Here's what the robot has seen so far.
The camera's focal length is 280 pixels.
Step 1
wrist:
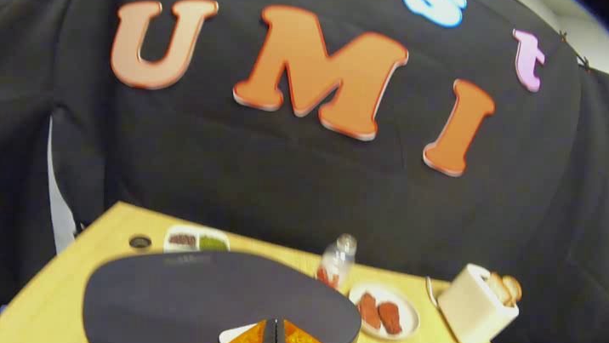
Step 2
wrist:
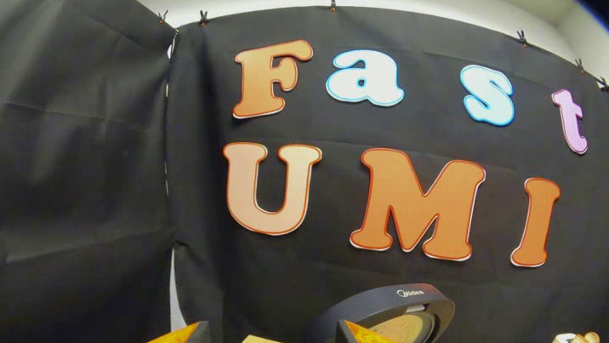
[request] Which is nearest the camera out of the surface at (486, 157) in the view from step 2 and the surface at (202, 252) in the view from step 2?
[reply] Closer: the surface at (486, 157) in the view from step 2
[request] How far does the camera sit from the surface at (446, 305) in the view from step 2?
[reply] It's about 28 cm away.
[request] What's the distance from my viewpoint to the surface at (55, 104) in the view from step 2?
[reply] Close to 47 cm.
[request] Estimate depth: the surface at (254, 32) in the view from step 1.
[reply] 58 cm from the camera.
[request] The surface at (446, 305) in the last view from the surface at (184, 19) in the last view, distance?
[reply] 150 cm
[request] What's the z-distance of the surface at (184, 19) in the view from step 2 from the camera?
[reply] Estimated at 105 cm.
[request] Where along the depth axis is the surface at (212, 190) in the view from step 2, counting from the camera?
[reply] It's about 95 cm away.
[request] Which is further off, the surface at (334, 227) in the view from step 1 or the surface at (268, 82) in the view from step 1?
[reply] That's the surface at (334, 227) in the view from step 1.
